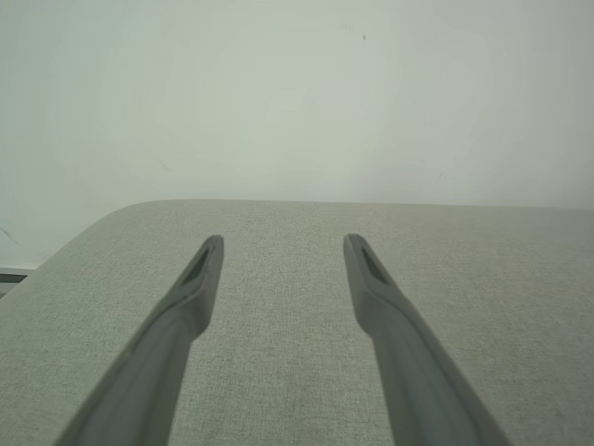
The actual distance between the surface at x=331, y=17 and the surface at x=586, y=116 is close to 51.6 cm.
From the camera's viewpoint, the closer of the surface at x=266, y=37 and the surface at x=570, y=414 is the surface at x=570, y=414.
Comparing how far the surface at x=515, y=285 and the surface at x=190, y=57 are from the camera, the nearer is the surface at x=515, y=285.
